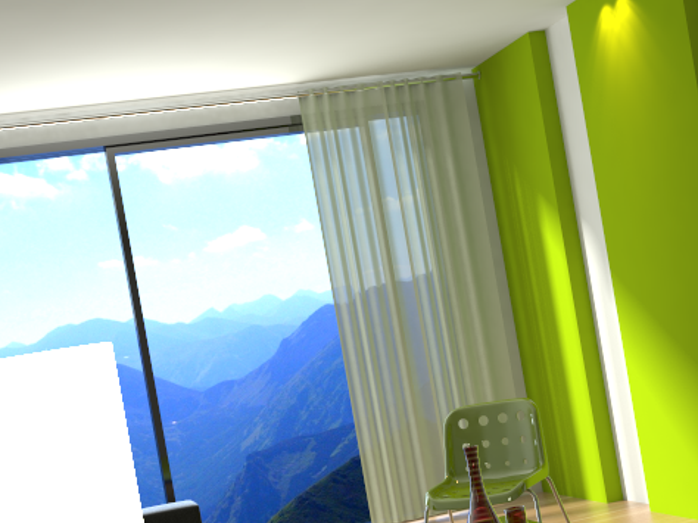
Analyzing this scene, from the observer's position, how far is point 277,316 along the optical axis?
13.7 m

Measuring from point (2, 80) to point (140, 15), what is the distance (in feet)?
3.63

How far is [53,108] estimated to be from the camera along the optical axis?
7.23 meters

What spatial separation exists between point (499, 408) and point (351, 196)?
7.30 feet

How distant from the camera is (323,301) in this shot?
13.7 metres

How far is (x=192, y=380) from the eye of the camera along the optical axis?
13.6 m

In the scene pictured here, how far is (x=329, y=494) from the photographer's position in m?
13.6

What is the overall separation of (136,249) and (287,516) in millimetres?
3182

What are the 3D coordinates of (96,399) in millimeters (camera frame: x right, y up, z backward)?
(-459, -253, -2398)

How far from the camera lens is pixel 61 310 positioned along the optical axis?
1338cm

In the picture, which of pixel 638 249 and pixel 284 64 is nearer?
pixel 638 249

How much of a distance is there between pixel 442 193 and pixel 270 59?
58.3 inches

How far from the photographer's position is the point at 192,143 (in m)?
7.62

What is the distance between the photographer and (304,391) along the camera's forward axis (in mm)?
13697

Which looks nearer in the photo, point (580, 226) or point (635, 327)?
point (635, 327)

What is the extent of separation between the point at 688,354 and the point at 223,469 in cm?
830

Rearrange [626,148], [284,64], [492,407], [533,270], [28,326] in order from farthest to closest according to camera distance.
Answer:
[28,326], [533,270], [284,64], [626,148], [492,407]

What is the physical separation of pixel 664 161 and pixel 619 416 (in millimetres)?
1662

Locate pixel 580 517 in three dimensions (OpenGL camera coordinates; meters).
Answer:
(1.23, -1.36, -6.79)

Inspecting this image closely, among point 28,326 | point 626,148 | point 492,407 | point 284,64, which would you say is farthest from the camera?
point 28,326

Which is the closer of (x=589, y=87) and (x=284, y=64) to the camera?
(x=589, y=87)

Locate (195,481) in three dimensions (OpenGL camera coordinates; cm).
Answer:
(-159, -228, -1354)

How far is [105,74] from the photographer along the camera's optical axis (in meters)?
6.62
